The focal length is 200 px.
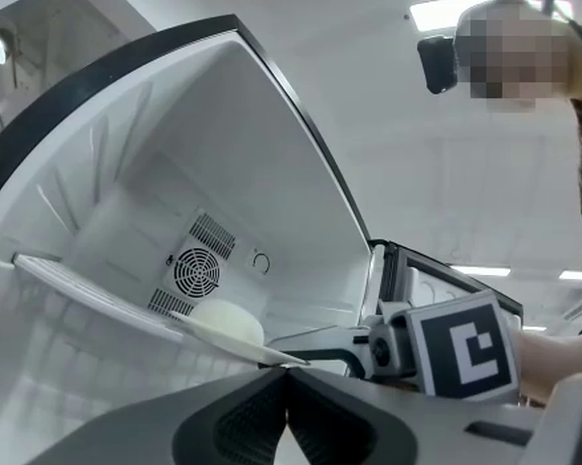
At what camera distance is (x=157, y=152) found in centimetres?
27.2

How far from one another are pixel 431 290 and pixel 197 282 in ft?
1.338

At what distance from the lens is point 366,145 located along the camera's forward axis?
104.07 inches

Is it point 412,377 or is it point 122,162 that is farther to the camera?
point 122,162

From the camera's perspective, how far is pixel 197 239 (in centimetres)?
31.3

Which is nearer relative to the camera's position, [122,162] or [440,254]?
[122,162]

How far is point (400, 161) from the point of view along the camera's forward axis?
2.641 metres

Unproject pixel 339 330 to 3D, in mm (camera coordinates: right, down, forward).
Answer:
(45, 87, 165)

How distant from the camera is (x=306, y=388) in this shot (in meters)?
0.075

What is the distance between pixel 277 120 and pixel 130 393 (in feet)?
1.339

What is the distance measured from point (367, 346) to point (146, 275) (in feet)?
0.944

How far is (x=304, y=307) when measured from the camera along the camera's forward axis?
352 mm

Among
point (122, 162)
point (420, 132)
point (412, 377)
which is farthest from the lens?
point (420, 132)

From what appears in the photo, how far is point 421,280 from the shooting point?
0.321 meters

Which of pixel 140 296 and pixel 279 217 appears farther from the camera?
pixel 279 217

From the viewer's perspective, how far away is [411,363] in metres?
0.085

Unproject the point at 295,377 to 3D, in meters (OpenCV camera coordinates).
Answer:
(0.003, 0.071, 0.082)

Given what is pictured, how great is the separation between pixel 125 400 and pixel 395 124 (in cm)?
308.8

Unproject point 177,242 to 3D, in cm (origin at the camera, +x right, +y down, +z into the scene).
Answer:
(-17.5, 1.1, 28.5)

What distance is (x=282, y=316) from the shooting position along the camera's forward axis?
0.364 metres

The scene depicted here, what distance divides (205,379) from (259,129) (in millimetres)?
395

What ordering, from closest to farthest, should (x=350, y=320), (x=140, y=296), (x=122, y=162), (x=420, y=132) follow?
(x=122, y=162)
(x=140, y=296)
(x=350, y=320)
(x=420, y=132)

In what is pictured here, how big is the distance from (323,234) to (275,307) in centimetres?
17.7
